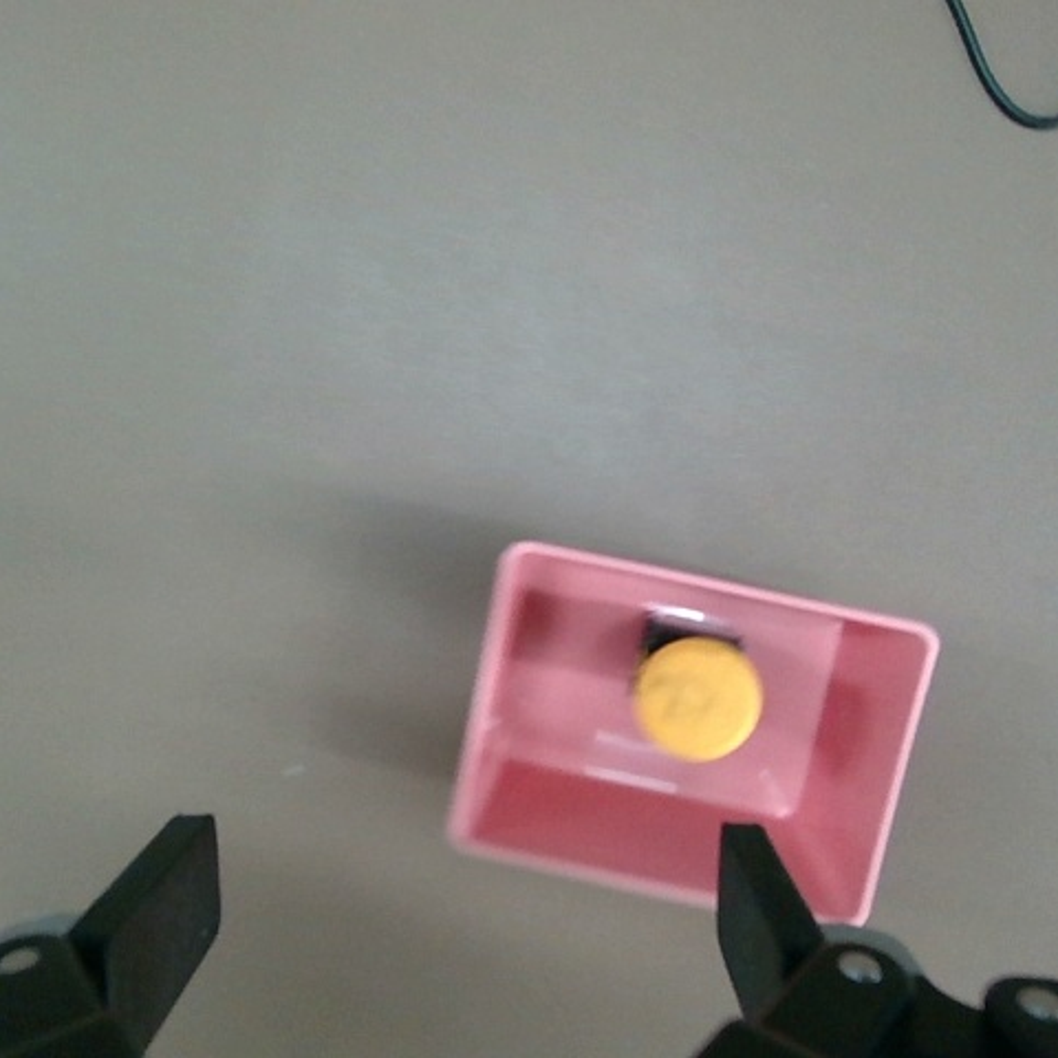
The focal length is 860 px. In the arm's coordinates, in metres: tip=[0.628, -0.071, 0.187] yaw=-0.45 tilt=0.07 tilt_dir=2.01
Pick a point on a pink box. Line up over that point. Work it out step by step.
Pink box: at (880, 761)
Where the gripper would land: (529, 644)
Gap right in the picture ≈ 0.127 m
Gap up in the picture ≈ -0.032 m
Picture right, in the arm's axes = (cos(yaw), sin(yaw)) = (cos(-0.45), sin(-0.45)) = (0.900, -0.435)
Picture up, in the arm's axes = (-sin(yaw), cos(yaw)) = (0.435, 0.900)
Move = gap right · picture right + gap up · picture up = 0.127 · (0.900, -0.435) + (-0.032) · (0.435, 0.900) = (0.100, -0.084) m
Goal = tip + move = (0.628, -0.071) + (0.100, -0.084) = (0.728, -0.155) m
Distance to move = √(0.100² + (-0.084)²) = 0.131 m
Lined up before the move (within 0.02 m)? 0.131 ≥ 0.02, so no
